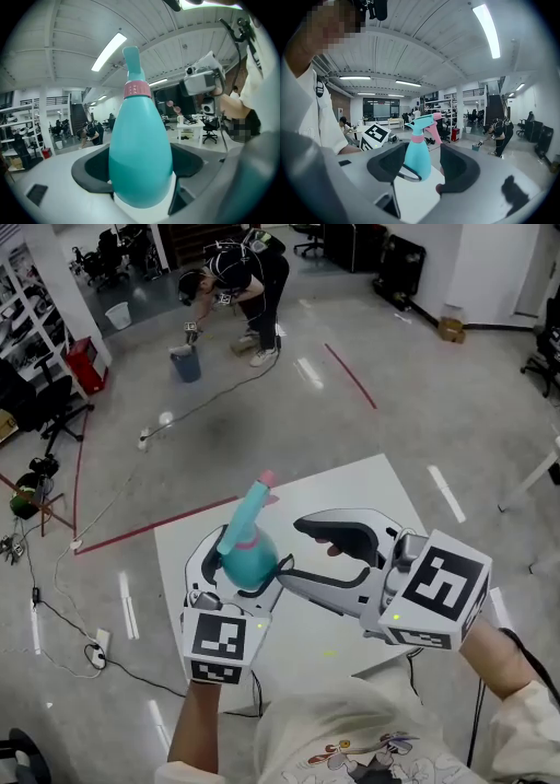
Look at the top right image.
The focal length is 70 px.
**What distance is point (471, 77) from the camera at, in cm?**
239.8 cm.

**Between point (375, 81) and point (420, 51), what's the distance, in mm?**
2938 mm.

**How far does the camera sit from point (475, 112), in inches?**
191.6 in.

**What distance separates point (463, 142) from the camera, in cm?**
239.6 cm.

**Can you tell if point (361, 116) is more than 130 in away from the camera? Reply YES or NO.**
YES.

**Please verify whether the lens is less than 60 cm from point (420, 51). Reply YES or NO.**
NO.

